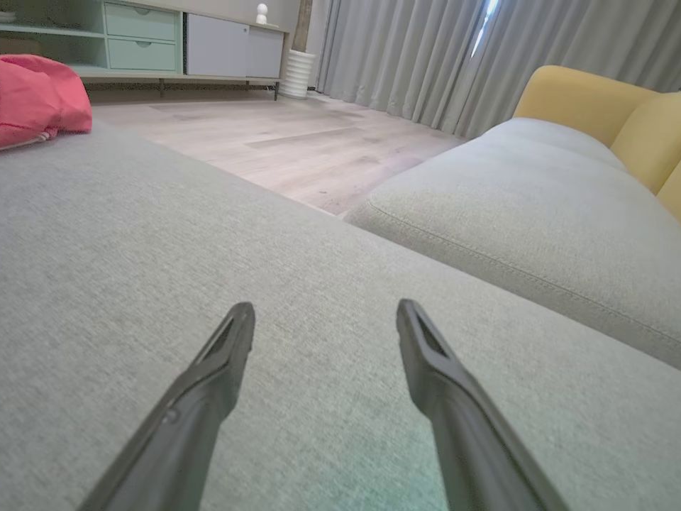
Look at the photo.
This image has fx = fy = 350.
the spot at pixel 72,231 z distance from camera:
20 cm
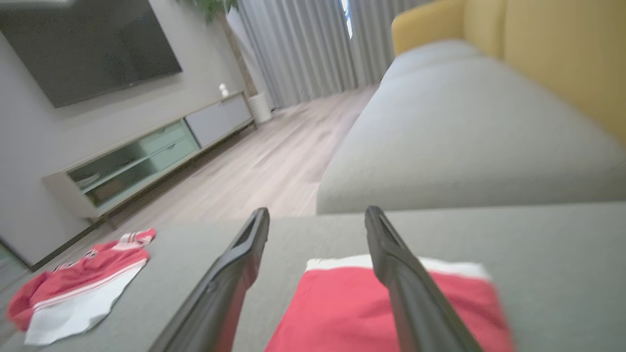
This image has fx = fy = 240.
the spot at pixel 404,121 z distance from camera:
63 cm
